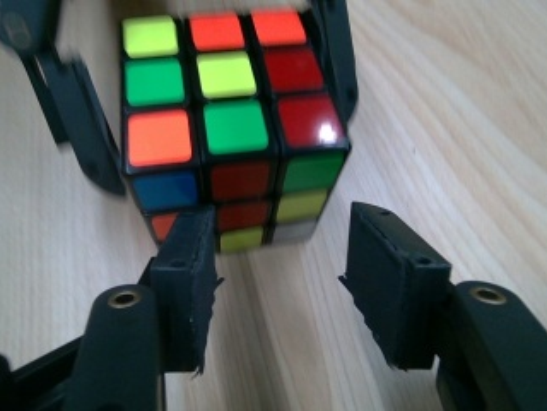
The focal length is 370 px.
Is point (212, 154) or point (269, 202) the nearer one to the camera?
point (212, 154)

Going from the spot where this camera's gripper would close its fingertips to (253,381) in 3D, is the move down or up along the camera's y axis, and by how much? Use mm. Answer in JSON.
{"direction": "down", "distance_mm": 49}

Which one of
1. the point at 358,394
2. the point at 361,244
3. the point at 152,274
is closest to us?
the point at 152,274

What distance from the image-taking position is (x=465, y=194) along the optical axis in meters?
0.159

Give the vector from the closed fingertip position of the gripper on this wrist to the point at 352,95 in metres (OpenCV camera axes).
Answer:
(0.024, -0.042, 0.009)

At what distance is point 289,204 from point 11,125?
0.131 metres

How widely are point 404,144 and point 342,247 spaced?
0.196 feet

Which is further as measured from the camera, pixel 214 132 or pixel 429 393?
pixel 429 393

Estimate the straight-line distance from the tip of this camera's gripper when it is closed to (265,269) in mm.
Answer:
28

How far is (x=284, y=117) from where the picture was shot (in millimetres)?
80

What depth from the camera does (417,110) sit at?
18.0cm

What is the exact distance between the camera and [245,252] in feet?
0.449

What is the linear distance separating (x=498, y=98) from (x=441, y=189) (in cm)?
6.8

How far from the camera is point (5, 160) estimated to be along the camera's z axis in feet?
0.469

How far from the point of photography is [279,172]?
0.304 feet

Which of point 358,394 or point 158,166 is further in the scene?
point 358,394

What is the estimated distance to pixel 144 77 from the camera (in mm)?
80

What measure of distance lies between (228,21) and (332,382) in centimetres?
11.0

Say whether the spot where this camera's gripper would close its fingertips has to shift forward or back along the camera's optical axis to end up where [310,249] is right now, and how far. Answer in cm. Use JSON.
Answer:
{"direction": "forward", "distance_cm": 2.8}

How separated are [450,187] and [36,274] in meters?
0.164

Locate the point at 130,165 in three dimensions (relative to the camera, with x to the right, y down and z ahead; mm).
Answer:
(-28, -8, 71)

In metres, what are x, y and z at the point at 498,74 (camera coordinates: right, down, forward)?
(0.115, -0.067, 0.197)

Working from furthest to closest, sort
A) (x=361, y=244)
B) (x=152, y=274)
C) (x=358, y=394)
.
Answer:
1. (x=358, y=394)
2. (x=361, y=244)
3. (x=152, y=274)

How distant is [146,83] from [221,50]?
0.77 inches

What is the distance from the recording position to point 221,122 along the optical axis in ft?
0.255

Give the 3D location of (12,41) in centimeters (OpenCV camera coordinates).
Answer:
(-6.7, -4.2, 9.1)

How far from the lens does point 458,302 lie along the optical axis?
0.219 feet
